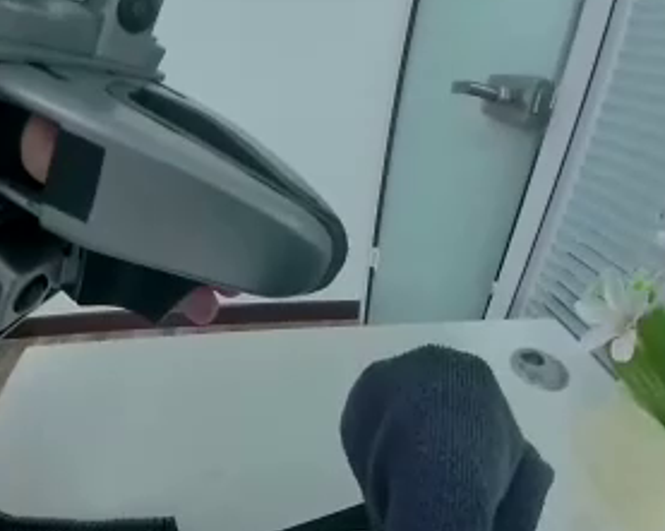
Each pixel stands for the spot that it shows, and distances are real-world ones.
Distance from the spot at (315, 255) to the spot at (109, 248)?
2.0 inches.
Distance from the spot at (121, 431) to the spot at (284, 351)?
6.0 inches.
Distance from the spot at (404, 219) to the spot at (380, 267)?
14.4 inches.
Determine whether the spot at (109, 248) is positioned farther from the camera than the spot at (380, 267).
No.
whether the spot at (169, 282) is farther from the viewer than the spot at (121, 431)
No.
